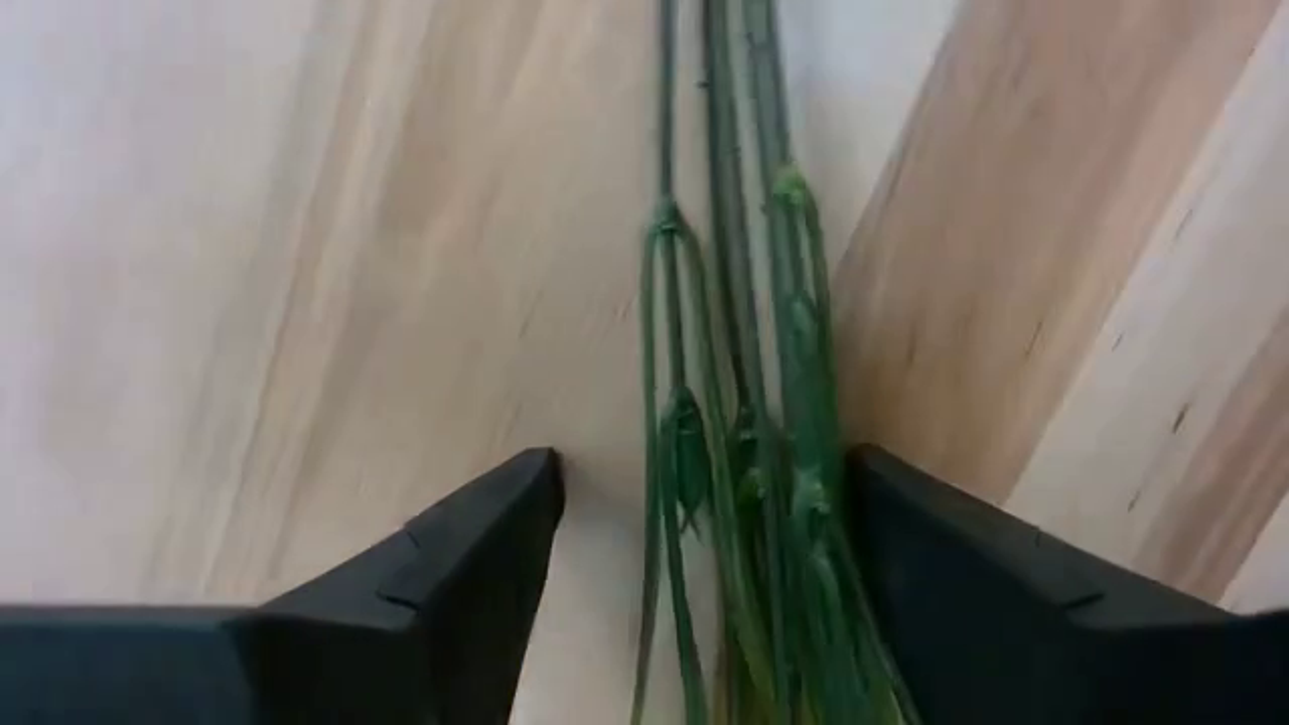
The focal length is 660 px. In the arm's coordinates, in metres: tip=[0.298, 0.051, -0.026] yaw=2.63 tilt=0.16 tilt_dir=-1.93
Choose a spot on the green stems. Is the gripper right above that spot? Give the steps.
Green stems: at (736, 464)
Where the gripper would land: (708, 482)
Offset right in the picture ≈ 0.004 m
Offset up in the picture ≈ 0.008 m
Picture right, in the arm's axes = (cos(yaw), sin(yaw)) = (cos(2.63), sin(2.63)) = (-0.872, 0.490)
Picture up, in the arm's axes = (-sin(yaw), cos(yaw)) = (-0.490, -0.872)
Move = offset right · picture right + offset up · picture up = 0.004 · (-0.872, 0.490) + 0.008 · (-0.490, -0.872) = (-0.007, -0.005) m
Goal = tip + move = (0.298, 0.051) + (-0.007, -0.005) = (0.291, 0.046) m
Distance to move = √((-0.007)² + (-0.005)²) = 0.009 m
Lined up (within 0.02 m)? 0.009 < 0.02, so yes
